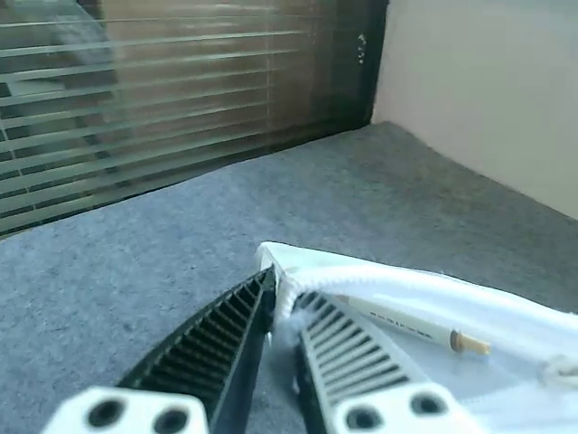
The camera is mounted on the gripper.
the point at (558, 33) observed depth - 43cm.
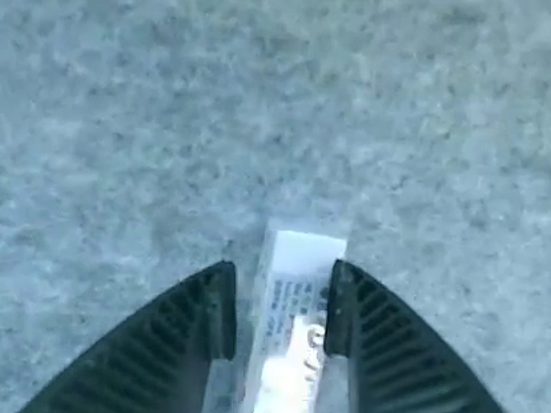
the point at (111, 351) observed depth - 10cm.
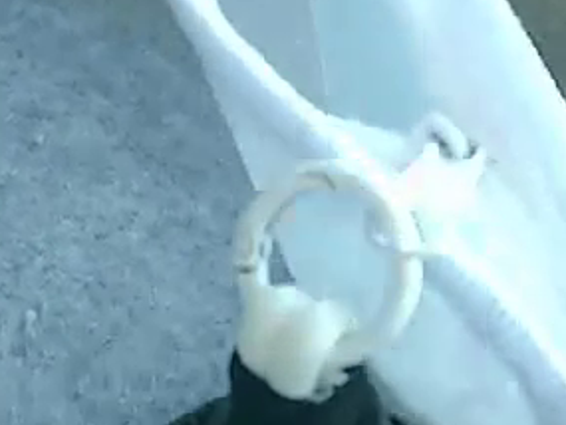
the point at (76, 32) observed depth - 50cm.
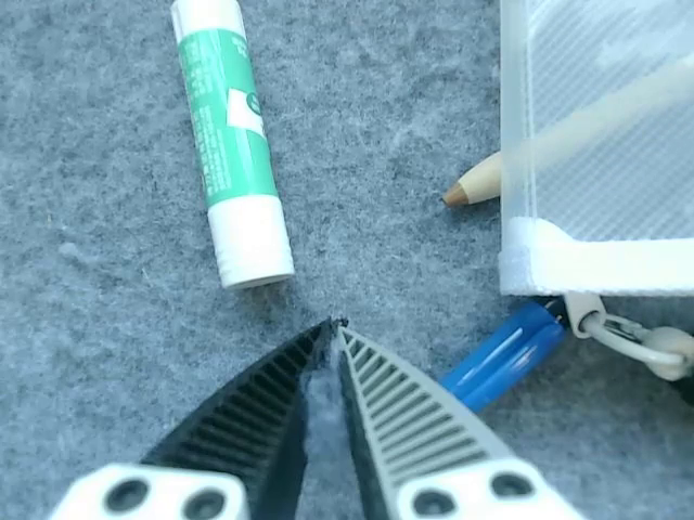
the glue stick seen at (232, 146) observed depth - 13cm.
